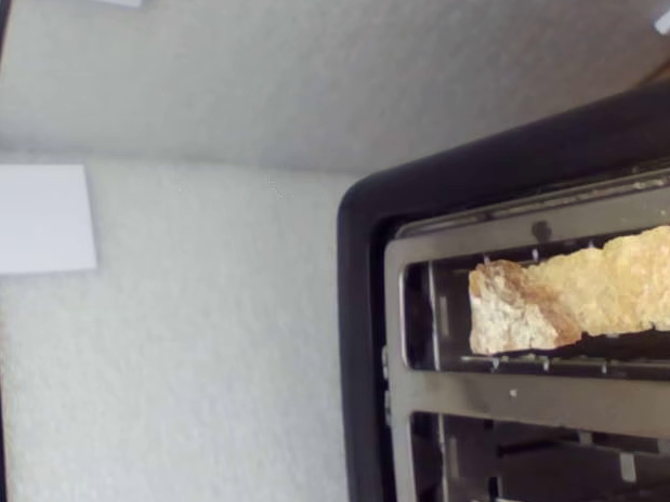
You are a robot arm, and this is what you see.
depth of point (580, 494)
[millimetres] Depth: 410 mm.
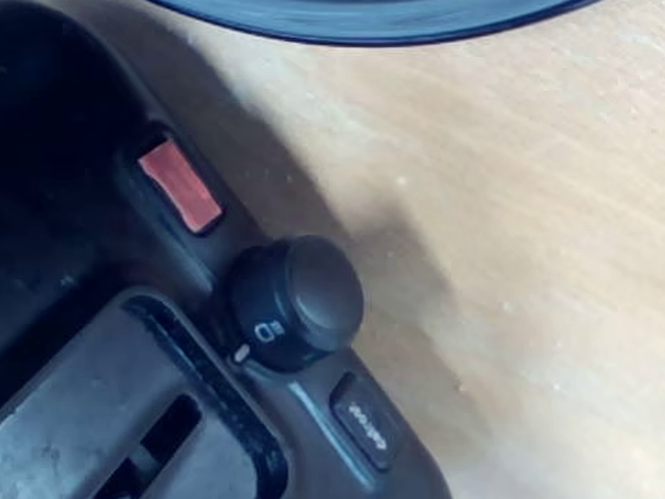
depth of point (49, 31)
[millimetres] Depth: 285 mm.
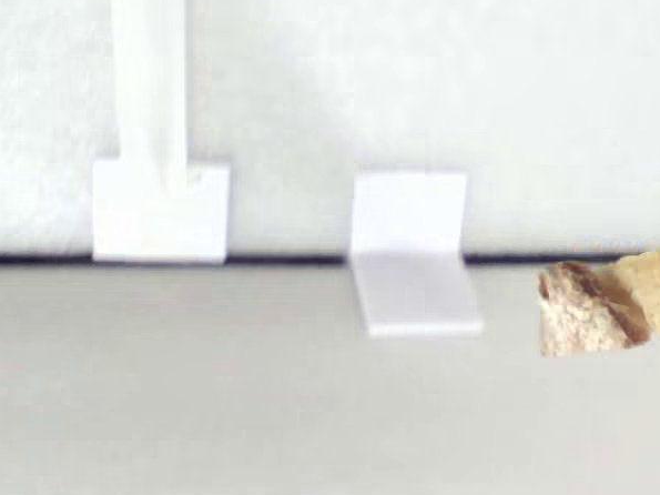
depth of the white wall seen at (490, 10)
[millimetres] Depth: 477 mm.
